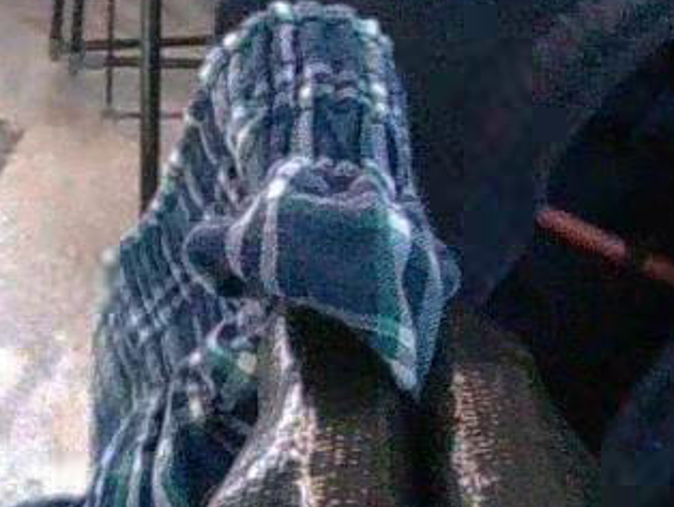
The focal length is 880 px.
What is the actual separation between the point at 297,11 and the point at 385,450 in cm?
7.2

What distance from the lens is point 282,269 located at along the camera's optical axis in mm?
76

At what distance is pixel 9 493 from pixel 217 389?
0.812m

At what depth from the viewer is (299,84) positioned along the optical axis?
0.106 meters

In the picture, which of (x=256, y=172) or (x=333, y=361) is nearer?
(x=333, y=361)

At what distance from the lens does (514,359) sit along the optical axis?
0.236 ft

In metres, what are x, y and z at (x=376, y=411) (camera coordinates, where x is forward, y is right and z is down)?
(0.066, 0.003, 0.012)

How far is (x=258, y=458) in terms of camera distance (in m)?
0.064

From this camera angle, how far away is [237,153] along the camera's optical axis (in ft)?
0.383

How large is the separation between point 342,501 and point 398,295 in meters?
0.018

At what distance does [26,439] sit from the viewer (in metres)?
0.872

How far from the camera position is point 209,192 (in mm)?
133

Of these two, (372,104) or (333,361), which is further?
(372,104)

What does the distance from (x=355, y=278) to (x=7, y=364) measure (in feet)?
3.080

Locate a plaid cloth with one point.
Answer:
[284, 218]

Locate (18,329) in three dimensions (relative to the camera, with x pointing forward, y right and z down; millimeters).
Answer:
(969, -356, 86)

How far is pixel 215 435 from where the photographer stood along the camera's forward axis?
10.4 cm
